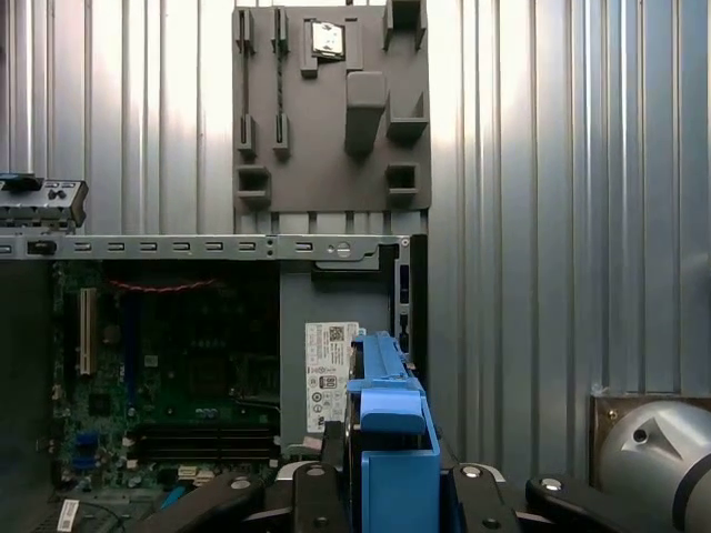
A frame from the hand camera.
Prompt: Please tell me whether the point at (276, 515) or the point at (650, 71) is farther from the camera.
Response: The point at (650, 71).

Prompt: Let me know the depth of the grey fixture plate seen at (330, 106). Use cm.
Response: 46.1 cm.

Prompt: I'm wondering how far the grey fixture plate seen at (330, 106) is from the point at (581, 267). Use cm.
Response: 32.0 cm.

